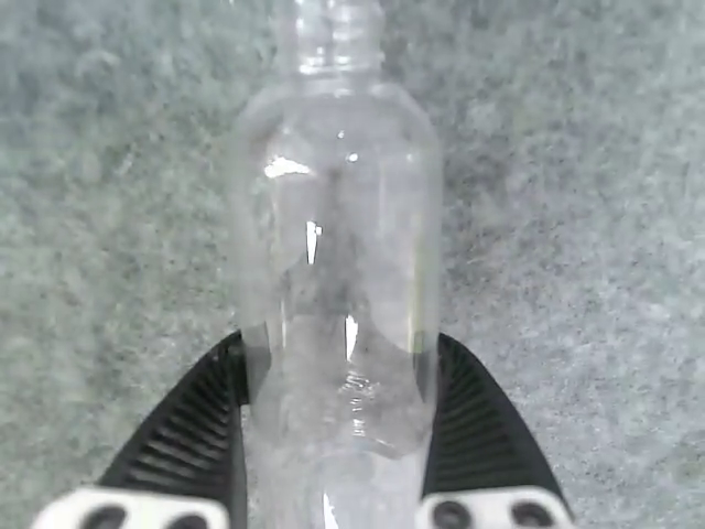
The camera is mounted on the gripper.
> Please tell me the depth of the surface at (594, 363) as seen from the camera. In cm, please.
15.1 centimeters.
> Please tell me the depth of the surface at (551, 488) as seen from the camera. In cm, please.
8.1 centimeters.
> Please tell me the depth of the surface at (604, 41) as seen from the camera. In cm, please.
12.5 centimeters.
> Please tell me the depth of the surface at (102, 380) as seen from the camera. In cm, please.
13.3 centimeters.
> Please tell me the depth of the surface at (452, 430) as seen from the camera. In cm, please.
9.5 centimeters.
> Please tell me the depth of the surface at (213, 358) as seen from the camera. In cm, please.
11.3 centimeters.
